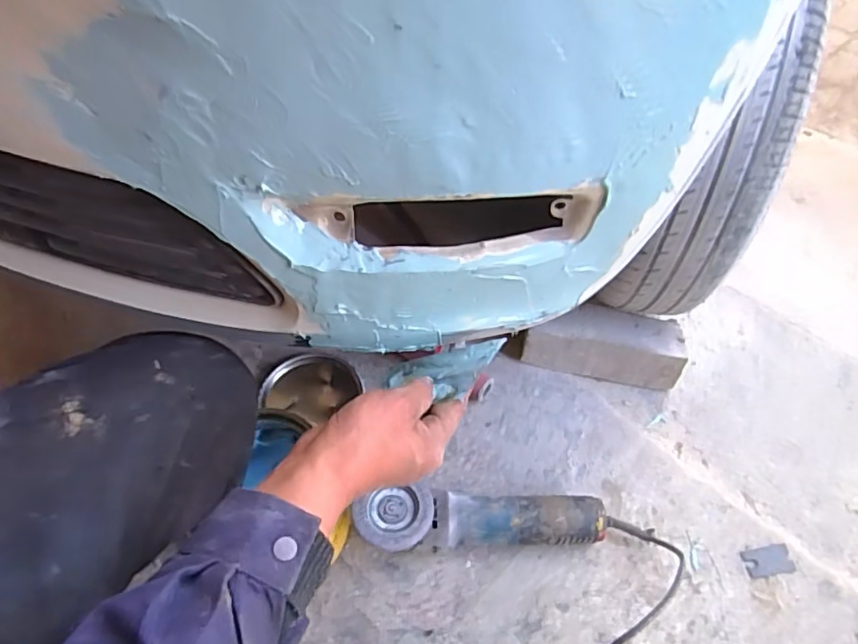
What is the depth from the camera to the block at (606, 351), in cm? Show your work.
Edges: (511, 337), (681, 372)
True size across the view ≈ 24.7 cm
Size in the image = √((681 − 511)² + (372 − 337)²) = 174 px
Focal length ≈ 580 px
Distance from the camera = focal length × true size ÷ size in the image = 580 × 24.7 ÷ 174 = 82.3 cm
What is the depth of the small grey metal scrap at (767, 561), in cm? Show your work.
Edges: (746, 570), (793, 561)
True size across the view ≈ 5.6 cm
Size in the image = √((793 − 746)² + (570 − 561)²) = 48 px
Distance from the camera = focal length × true size ÷ size in the image = 580 × 5.6 ÷ 48 = 67.7 cm
